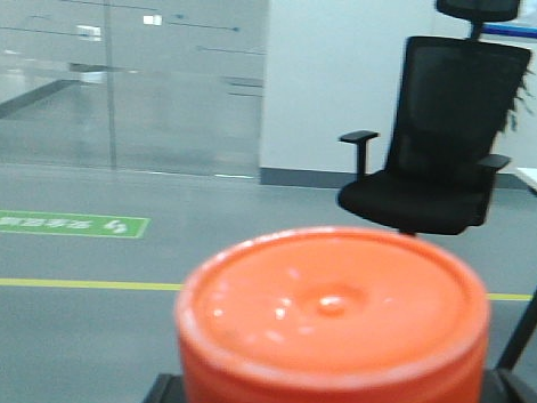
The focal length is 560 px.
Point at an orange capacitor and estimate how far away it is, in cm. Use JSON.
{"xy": [333, 365], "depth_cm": 7.1}
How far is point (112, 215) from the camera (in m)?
2.87
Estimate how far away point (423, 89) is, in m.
2.23
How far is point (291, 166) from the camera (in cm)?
356.1
